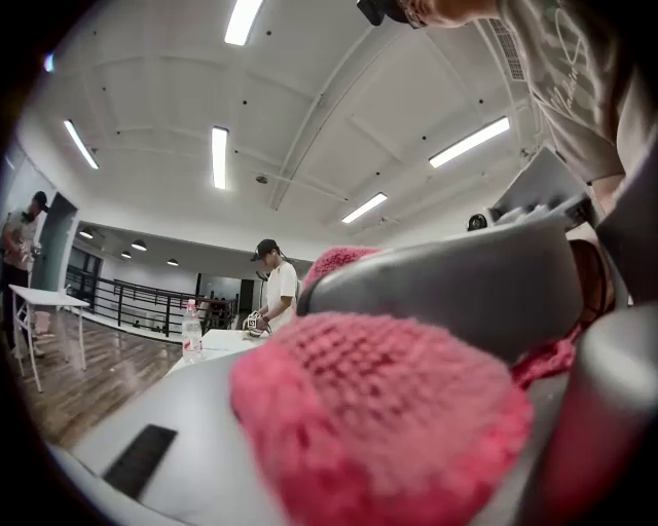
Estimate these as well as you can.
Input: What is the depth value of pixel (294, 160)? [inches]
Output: 97.2 in
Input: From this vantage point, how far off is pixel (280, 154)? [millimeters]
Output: 2378 mm
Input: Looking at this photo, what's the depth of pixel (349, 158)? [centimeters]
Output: 245.8 cm
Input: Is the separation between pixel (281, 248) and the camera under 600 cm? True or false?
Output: true
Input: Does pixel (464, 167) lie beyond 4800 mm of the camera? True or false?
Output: false
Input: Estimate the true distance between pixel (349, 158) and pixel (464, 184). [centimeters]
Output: 223.0 cm
